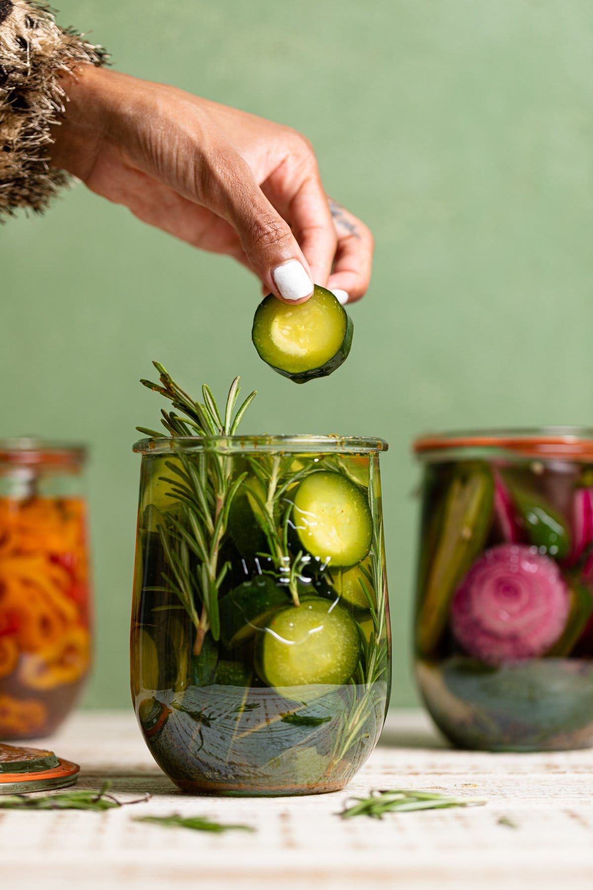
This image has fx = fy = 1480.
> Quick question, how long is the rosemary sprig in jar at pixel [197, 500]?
approx. 10.8 cm
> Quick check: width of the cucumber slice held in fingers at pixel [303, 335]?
approx. 4.3 cm
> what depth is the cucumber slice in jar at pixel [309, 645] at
approx. 59.8 cm
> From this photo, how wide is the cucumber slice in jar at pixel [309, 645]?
approx. 4.3 cm
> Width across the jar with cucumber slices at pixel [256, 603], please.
approx. 10.2 cm
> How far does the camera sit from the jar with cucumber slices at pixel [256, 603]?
approx. 59.8 cm
